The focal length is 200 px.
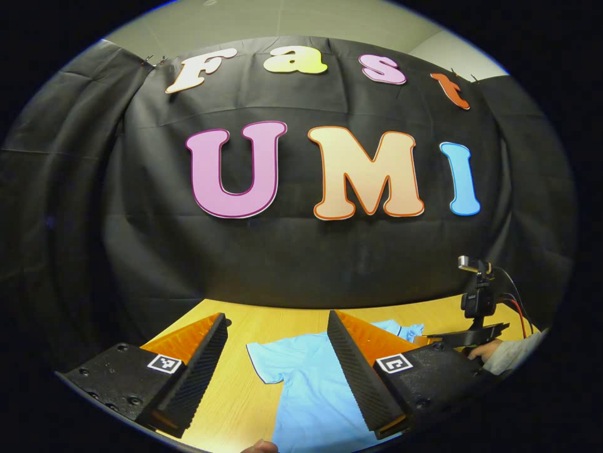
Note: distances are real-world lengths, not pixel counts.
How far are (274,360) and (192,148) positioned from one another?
0.688m

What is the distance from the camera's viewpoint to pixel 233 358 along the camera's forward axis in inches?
12.70

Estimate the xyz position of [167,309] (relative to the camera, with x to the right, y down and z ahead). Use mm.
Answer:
(-465, 338, 536)

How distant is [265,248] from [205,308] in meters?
0.292

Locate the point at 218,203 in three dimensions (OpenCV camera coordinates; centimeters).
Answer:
(-23.0, -7.4, 52.0)

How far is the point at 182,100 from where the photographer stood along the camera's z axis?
533mm

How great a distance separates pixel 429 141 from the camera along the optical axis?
507 millimetres

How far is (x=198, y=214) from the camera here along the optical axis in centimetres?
52.6

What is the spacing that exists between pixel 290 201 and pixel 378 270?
33.5 centimetres

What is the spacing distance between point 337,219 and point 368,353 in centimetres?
45.2

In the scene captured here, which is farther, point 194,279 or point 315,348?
point 194,279

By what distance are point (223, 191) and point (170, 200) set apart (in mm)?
191

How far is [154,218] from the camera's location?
0.529 m

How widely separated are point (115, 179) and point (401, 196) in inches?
39.31

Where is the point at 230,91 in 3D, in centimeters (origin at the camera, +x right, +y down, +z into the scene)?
(-23.1, -54.6, 52.6)

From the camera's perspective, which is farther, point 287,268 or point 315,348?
point 287,268

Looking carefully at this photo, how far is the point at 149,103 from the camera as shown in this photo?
532mm

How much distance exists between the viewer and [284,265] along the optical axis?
54.0 centimetres

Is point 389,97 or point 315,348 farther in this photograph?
point 389,97

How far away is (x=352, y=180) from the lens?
0.514 meters

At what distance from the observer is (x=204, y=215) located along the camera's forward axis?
1.724 feet
